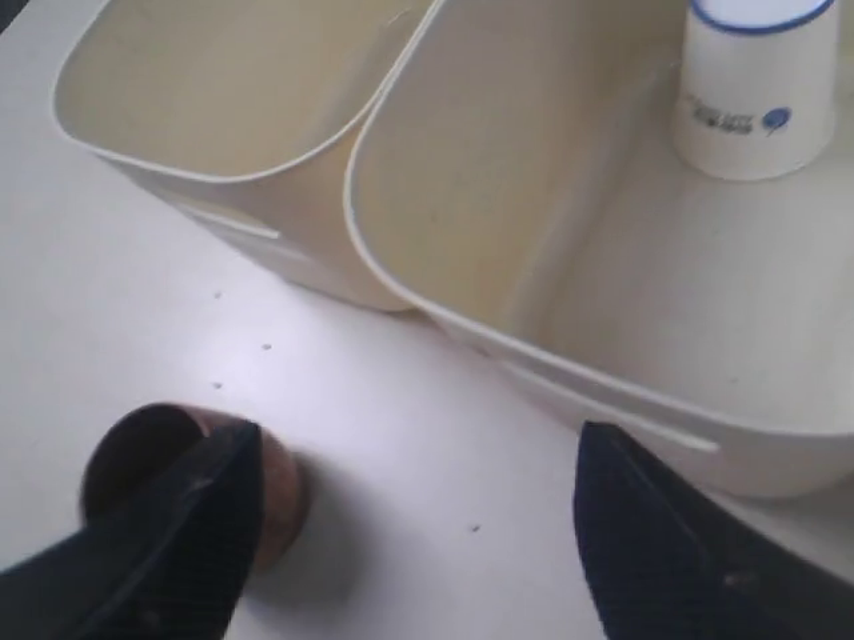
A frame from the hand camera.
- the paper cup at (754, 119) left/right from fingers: right: 14.3 centimetres
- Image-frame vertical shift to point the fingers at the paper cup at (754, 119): up
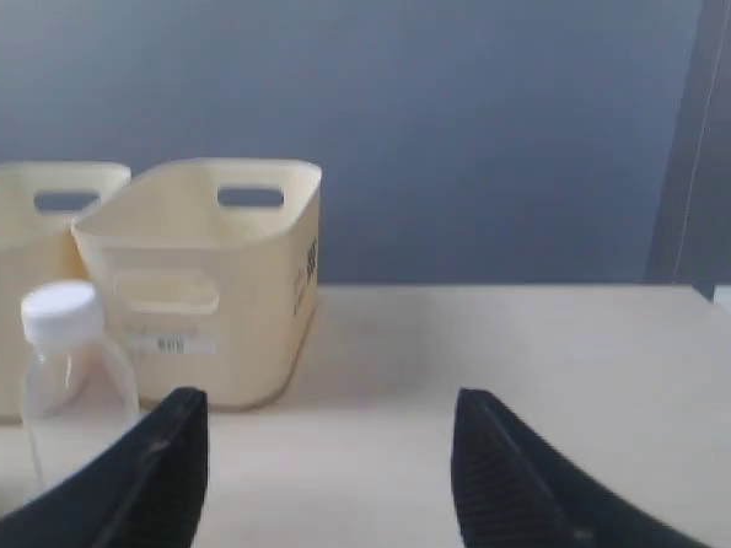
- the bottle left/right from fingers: left: 13.7 centimetres
